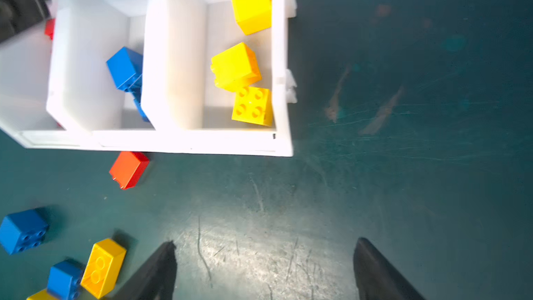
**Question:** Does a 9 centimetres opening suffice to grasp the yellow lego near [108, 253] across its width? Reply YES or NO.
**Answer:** YES

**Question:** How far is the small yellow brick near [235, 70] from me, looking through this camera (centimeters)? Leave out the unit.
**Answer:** 23.8

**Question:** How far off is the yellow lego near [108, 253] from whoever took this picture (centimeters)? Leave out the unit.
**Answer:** 27.6

